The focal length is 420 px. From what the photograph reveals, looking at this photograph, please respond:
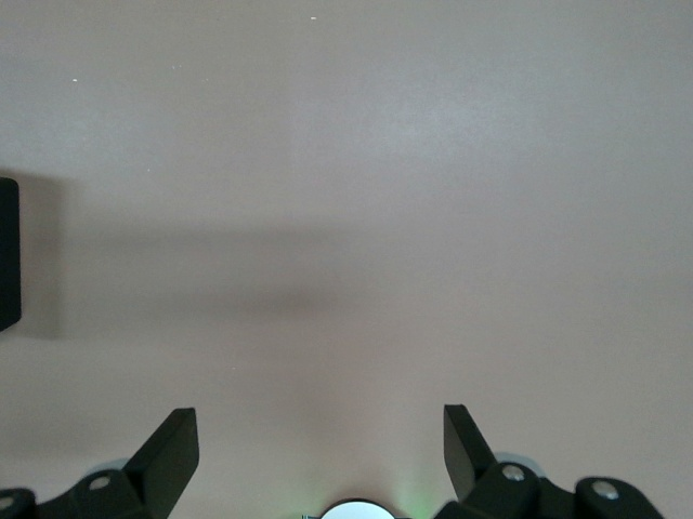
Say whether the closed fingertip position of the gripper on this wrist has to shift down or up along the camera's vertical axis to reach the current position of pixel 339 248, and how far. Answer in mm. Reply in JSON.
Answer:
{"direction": "up", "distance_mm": 79}

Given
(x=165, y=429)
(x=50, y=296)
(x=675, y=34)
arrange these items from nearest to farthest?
(x=165, y=429) → (x=675, y=34) → (x=50, y=296)

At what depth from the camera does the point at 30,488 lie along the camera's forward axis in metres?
0.718

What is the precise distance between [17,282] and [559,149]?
80.6 cm

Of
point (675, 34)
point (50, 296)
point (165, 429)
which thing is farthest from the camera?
point (50, 296)

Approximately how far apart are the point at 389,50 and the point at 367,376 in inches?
18.65

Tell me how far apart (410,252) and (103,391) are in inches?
21.37

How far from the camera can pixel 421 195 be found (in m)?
0.593

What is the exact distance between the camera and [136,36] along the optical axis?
56.0 centimetres

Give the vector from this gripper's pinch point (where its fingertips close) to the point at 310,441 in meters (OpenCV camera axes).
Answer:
(-0.053, 0.236, 0.519)

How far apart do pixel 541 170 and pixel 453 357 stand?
11.90 inches

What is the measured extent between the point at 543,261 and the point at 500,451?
1.046 feet

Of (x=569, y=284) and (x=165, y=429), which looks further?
(x=569, y=284)

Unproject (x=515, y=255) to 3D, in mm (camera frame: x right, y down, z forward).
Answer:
(242, -8, 607)

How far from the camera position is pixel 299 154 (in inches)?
23.09

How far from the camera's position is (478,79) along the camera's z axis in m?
0.559

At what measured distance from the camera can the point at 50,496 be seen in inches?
28.36

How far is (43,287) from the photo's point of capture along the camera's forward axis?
0.639 metres

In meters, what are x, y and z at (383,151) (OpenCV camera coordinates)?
(0.048, -0.152, 0.582)

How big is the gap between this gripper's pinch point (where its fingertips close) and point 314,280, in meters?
0.464

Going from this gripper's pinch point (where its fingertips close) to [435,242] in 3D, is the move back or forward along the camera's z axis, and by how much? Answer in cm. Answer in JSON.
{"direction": "forward", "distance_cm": 44.3}

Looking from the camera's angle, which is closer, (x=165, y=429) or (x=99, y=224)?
(x=165, y=429)

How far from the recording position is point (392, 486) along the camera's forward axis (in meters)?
0.697

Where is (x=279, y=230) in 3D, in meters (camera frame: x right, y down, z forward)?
(-0.101, -0.044, 0.610)

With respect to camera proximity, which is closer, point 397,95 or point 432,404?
point 397,95

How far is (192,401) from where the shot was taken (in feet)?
2.209

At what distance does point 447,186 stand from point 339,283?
210mm
